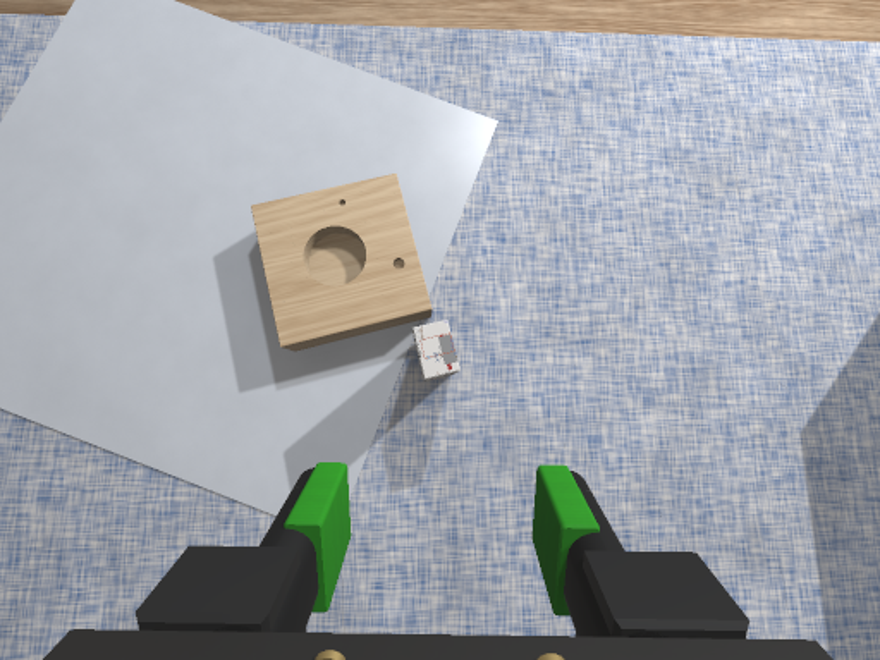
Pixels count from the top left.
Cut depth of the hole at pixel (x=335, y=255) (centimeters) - 1.7 centimeters
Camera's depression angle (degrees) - 81°
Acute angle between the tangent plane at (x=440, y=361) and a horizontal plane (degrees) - 0°
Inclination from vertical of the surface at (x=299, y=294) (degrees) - 90°
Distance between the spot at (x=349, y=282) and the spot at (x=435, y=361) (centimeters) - 11.4 centimeters
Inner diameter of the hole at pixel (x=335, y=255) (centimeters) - 5.3 centimeters
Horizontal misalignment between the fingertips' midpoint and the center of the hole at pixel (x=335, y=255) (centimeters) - 16.4 centimeters
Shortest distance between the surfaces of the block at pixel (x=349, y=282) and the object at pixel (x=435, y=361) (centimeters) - 2.0 centimeters
